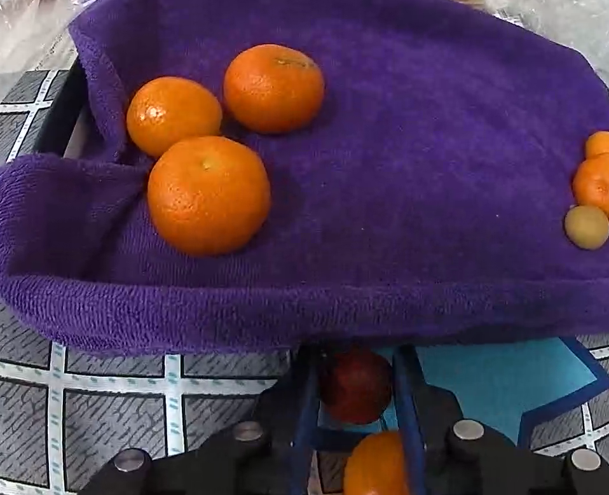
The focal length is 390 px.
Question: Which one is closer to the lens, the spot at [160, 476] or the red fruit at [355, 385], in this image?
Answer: the spot at [160, 476]

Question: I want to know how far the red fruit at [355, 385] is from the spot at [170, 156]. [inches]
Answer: 3.4 inches

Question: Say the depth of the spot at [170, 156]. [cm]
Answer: 11.4 centimetres

